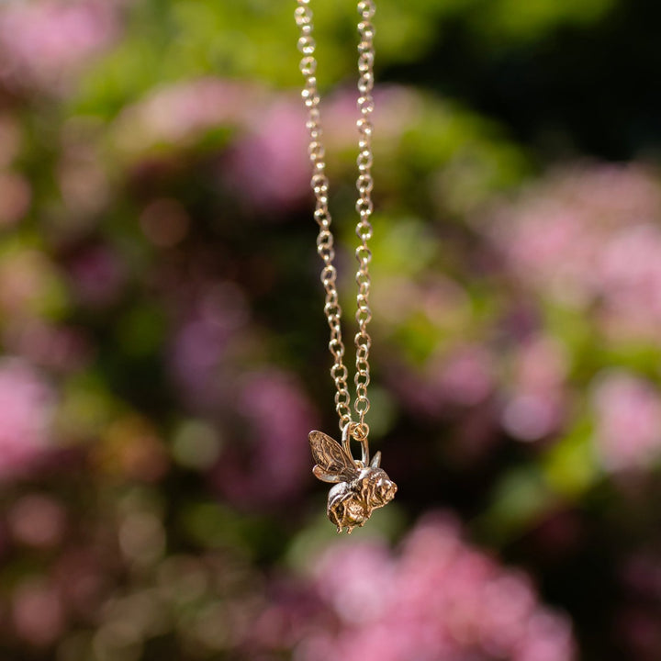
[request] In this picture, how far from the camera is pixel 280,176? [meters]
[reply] About 0.228 m.
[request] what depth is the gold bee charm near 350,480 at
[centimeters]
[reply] About 15.6 cm.
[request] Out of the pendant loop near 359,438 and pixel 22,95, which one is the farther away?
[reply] Pixel 22,95.
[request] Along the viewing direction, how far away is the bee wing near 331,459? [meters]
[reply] About 0.156 m.
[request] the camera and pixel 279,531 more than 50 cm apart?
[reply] No.
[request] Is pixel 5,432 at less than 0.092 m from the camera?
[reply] No.
